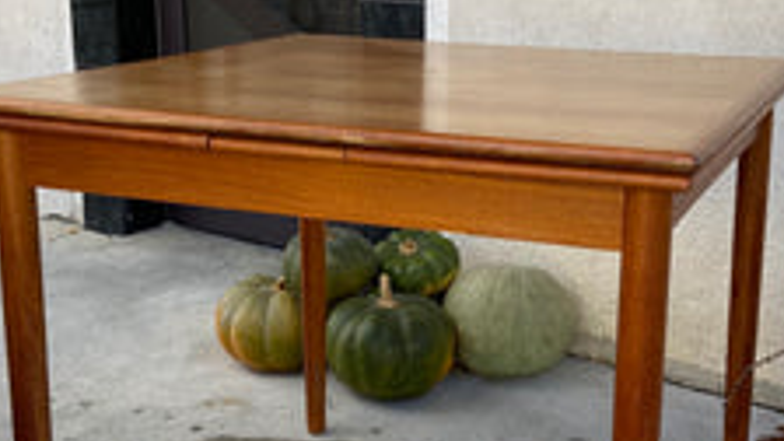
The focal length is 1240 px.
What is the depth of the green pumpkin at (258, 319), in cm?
294.7
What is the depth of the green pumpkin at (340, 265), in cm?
305.0
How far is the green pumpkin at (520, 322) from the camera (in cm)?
295.9
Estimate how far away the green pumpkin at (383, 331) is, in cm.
278.5
